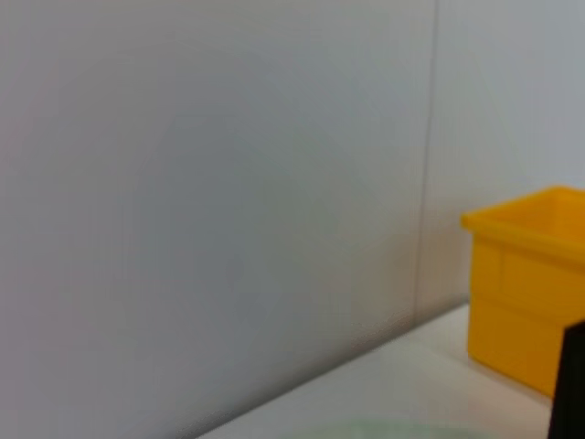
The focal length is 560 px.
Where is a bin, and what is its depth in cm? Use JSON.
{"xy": [528, 238], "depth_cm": 37.5}
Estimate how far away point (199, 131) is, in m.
0.328
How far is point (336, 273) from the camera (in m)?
0.434
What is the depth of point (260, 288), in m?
0.388
